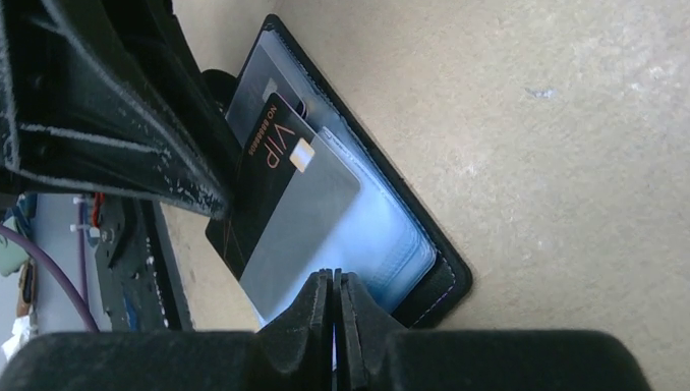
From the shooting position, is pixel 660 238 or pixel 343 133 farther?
pixel 343 133

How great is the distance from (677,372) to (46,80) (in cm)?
20.4

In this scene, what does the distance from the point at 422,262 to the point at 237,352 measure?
109mm

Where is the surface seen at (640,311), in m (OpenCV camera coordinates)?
(0.065, 0.026, 0.098)

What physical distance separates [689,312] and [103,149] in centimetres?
18.9

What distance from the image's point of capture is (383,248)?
0.148m

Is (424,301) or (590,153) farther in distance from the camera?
(424,301)

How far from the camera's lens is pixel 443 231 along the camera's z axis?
138 mm

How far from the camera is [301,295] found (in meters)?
0.113

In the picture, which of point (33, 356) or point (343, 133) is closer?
point (33, 356)

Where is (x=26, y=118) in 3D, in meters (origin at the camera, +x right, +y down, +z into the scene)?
(-0.113, -0.027, 0.154)

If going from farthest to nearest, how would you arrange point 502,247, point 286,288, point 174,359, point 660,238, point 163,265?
point 163,265 → point 286,288 → point 502,247 → point 660,238 → point 174,359

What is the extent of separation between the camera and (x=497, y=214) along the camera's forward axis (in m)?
0.124

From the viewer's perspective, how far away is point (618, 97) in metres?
0.101

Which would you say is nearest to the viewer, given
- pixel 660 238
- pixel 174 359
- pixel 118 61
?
pixel 174 359

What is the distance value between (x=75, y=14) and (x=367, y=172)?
0.105 meters

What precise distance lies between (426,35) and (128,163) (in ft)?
0.403

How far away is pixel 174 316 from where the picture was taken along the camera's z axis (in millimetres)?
300

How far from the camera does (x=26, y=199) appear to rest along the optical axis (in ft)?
2.519

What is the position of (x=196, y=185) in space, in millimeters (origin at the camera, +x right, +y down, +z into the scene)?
(-59, -4, 175)

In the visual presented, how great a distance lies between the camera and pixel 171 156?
0.169 meters

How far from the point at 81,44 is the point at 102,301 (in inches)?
13.65

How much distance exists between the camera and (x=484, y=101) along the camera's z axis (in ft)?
0.418
